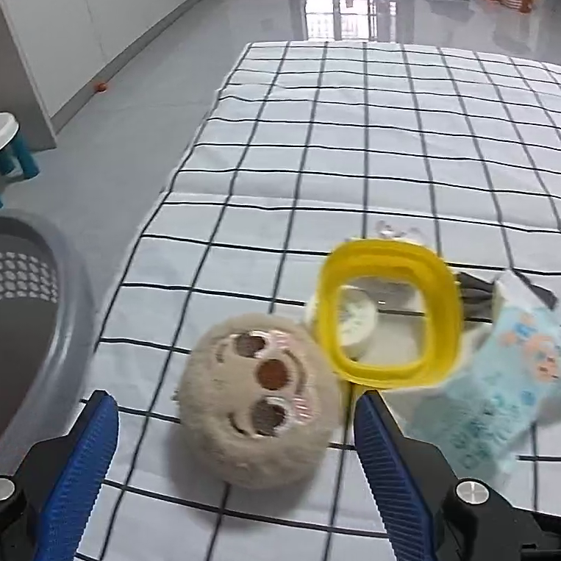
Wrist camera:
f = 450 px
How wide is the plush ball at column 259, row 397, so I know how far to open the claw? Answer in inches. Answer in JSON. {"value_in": 2.5}
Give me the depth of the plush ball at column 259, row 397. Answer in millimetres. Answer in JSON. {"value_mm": 169}
